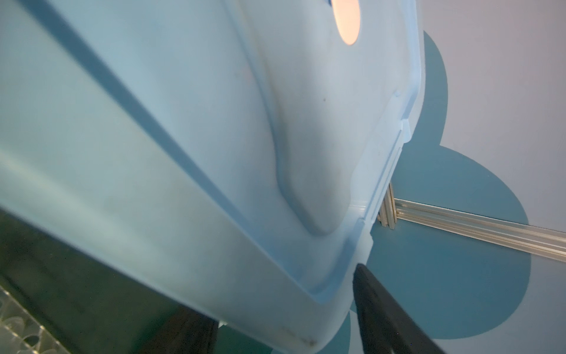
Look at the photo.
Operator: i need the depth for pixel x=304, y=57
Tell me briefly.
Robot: Pixel x=304, y=57 lies at roughly 80 millimetres from the camera.
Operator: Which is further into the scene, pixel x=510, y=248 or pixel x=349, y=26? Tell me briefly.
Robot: Of pixel x=510, y=248 and pixel x=349, y=26, the more distant from the viewpoint is pixel x=510, y=248.
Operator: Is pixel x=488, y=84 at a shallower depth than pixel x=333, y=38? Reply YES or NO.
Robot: NO
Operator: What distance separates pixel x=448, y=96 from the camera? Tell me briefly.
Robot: The z-distance from the camera to pixel x=448, y=96 is 342 millimetres.
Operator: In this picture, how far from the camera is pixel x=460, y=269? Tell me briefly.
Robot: The camera is separated from pixel x=460, y=269 by 393 millimetres.
